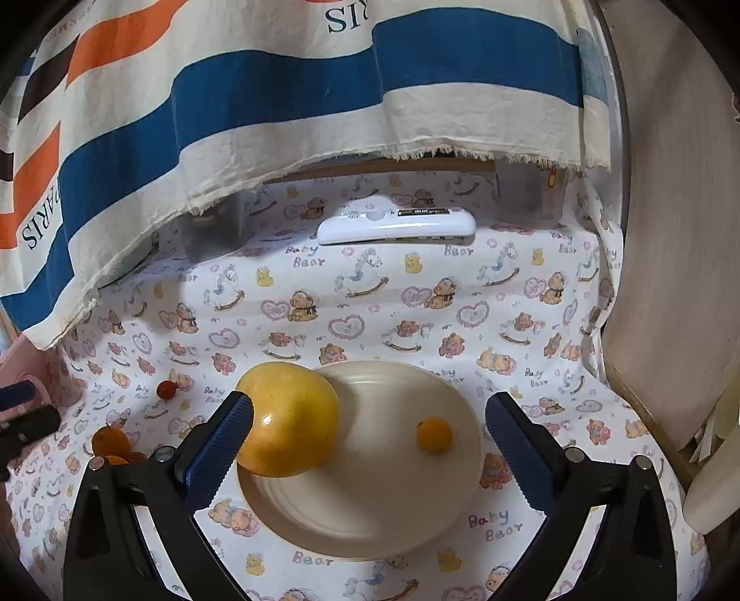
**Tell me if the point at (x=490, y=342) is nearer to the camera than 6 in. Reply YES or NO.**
NO

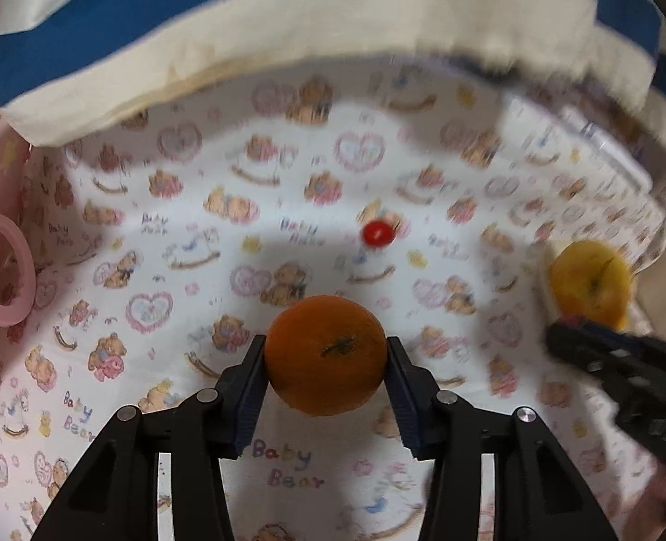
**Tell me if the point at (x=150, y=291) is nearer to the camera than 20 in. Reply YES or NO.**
YES

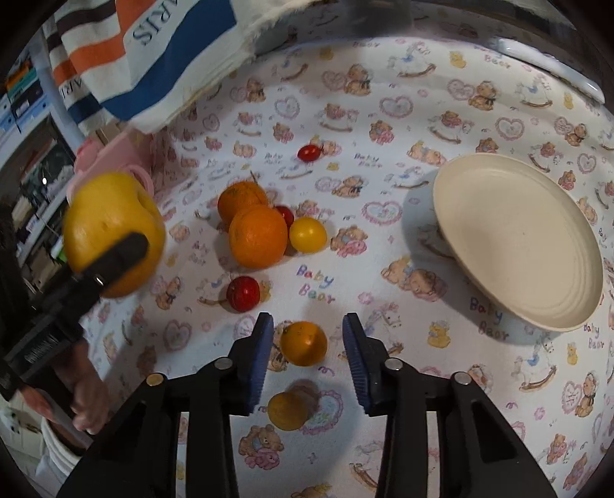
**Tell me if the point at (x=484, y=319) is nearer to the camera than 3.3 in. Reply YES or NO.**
NO

